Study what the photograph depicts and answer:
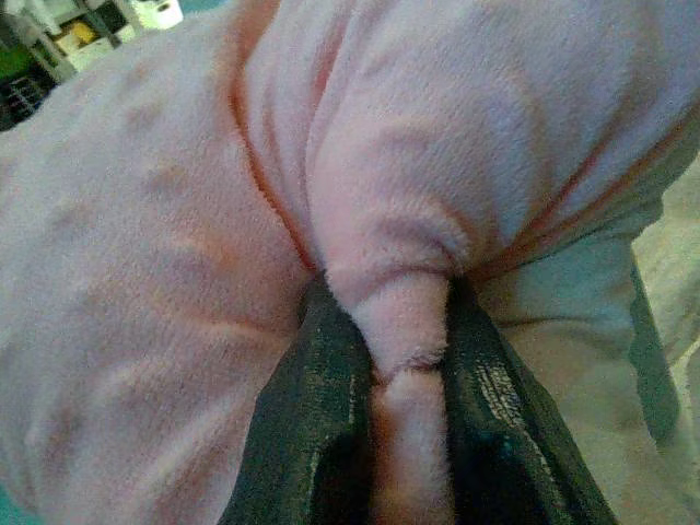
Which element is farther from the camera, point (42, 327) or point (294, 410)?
point (42, 327)

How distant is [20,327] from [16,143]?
0.195 ft

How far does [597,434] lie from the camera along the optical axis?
4.01 inches

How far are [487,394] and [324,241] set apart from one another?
0.124ft

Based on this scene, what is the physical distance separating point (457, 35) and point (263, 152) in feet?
0.157

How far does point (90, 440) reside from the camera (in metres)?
0.081

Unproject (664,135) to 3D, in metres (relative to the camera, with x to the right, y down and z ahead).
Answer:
(0.059, -0.023, 0.082)

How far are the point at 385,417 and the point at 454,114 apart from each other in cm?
4.8

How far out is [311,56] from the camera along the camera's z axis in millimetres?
92

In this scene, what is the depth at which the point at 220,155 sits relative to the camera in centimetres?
10.0

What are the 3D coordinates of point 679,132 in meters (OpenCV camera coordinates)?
(0.062, -0.024, 0.083)

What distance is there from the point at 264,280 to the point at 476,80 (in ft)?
0.182

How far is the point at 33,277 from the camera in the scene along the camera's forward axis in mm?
90

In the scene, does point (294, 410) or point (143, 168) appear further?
point (143, 168)

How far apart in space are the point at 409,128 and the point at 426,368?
0.038 meters

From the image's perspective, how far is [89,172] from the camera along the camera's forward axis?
3.95 inches

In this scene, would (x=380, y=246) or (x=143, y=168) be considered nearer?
(x=380, y=246)

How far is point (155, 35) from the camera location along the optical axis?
0.422 feet

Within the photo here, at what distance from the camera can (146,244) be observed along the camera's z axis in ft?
0.292

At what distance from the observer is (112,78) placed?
122 mm

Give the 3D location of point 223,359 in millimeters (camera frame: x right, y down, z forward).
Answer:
(-23, 19, 83)
